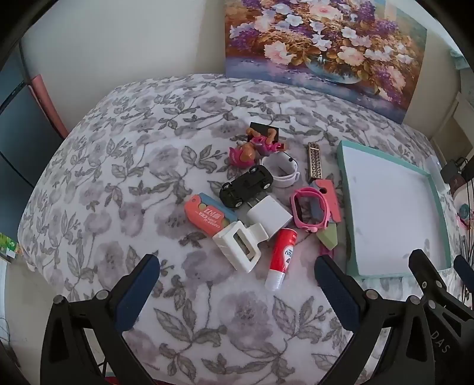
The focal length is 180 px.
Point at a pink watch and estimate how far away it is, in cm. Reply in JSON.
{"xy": [307, 191], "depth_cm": 23.0}
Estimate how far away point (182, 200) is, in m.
0.259
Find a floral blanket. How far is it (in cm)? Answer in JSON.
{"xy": [106, 202], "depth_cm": 26.1}
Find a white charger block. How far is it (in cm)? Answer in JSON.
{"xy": [267, 213], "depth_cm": 21.8}
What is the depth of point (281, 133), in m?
0.321
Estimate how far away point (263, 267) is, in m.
0.212
